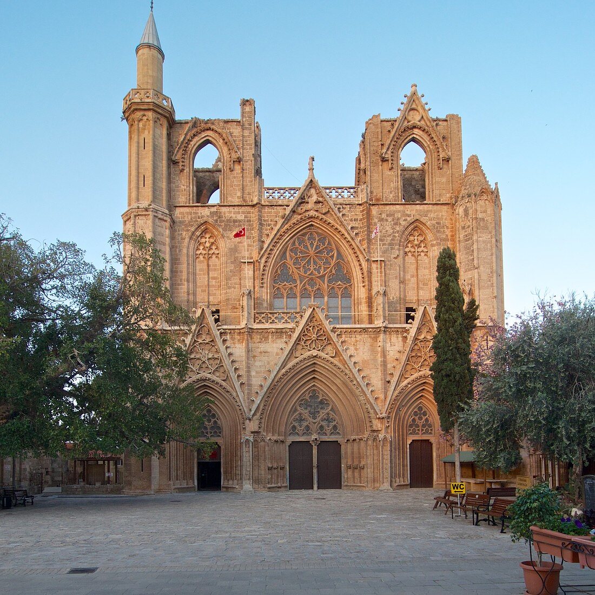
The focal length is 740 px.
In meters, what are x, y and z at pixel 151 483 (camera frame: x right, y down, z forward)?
(-5.72, 7.28, 29.08)

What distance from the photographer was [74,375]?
915 inches

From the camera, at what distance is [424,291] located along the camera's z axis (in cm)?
3381

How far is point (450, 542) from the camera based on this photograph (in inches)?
558

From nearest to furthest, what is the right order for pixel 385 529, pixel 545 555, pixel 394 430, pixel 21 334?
pixel 545 555
pixel 385 529
pixel 21 334
pixel 394 430

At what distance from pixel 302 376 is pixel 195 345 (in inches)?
179

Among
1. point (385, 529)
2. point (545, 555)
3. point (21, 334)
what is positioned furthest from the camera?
point (21, 334)

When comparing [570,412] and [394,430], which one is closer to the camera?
[570,412]

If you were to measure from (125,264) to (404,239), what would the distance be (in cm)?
1447

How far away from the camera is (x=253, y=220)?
33.7m

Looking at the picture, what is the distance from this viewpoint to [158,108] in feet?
108

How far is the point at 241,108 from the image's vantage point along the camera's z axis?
115 feet

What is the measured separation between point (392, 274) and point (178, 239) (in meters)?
9.84

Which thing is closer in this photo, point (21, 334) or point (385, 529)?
point (385, 529)

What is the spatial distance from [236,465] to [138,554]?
16909 mm

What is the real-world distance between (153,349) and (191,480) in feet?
26.7

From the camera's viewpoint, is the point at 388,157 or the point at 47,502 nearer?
the point at 47,502

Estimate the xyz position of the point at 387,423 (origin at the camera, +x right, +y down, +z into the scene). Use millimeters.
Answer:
(3596, 5021, 29719)

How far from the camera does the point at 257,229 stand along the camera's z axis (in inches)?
1318

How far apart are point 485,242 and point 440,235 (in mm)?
2450

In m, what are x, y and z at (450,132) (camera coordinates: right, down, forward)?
(7.22, -7.76, 35.06)

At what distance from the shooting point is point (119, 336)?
2353 centimetres

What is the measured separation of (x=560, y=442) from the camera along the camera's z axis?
55.1 feet
